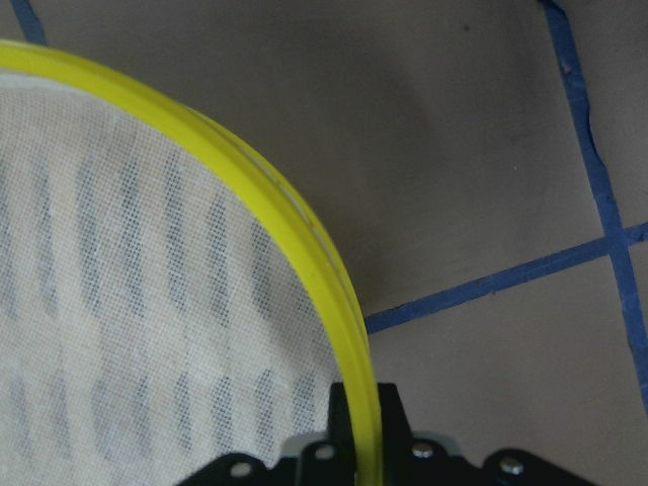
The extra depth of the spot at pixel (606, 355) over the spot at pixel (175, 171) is 4.1 inches.
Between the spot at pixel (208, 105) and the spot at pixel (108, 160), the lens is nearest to the spot at pixel (108, 160).
